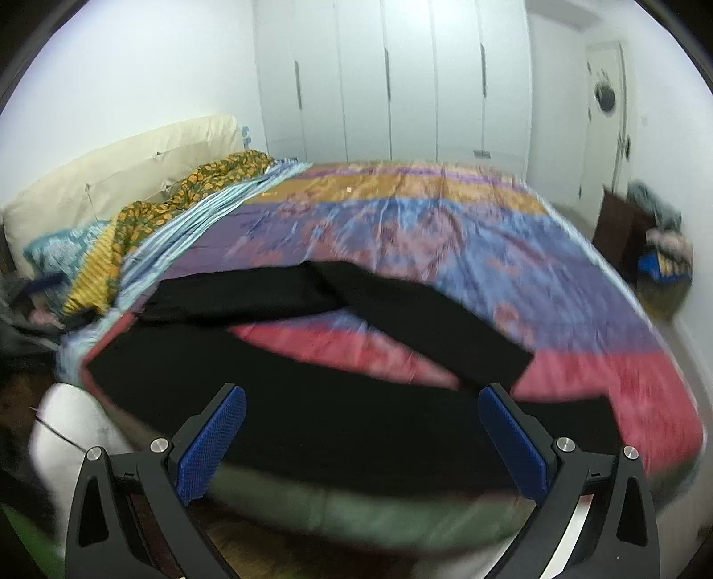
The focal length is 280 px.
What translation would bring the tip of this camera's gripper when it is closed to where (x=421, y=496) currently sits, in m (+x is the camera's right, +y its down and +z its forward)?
(0.061, 0.161, 0.099)

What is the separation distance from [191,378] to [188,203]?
1042 millimetres

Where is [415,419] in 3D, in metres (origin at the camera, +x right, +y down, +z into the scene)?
(0.066, 0.137, 0.304)

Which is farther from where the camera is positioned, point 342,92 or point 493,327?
point 342,92

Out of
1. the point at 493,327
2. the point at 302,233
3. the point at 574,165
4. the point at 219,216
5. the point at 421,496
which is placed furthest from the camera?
the point at 574,165

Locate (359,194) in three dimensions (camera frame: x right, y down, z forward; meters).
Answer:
(-0.006, -0.435, 1.020)

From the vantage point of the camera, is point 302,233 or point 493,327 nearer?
point 493,327

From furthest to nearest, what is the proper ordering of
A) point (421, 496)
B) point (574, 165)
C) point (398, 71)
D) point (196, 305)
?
point (574, 165) → point (398, 71) → point (196, 305) → point (421, 496)

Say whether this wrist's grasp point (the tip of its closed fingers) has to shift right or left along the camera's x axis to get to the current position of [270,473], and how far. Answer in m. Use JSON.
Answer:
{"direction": "left", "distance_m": 0.102}

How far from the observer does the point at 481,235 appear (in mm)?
673

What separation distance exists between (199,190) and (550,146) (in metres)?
2.984

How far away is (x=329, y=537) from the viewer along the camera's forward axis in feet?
0.773

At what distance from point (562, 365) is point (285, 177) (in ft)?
5.008

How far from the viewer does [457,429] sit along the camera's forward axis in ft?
0.937

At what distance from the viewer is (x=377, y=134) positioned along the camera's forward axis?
6.694ft

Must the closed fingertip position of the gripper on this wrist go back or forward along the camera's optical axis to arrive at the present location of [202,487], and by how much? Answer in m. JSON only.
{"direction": "back", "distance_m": 0.064}

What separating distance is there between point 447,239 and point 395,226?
15.6 cm

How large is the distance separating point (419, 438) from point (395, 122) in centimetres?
238.3

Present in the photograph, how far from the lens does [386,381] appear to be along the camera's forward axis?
0.360 metres

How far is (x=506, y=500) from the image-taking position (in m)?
0.211

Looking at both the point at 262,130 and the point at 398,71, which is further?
the point at 262,130

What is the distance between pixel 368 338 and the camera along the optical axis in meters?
0.433

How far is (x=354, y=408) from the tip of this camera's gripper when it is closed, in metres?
0.214

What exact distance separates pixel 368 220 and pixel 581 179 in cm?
290.6

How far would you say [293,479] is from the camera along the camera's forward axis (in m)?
0.246

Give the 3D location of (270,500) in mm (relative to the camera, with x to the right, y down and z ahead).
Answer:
(-105, 227, 247)

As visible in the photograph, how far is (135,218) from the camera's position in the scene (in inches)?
29.22
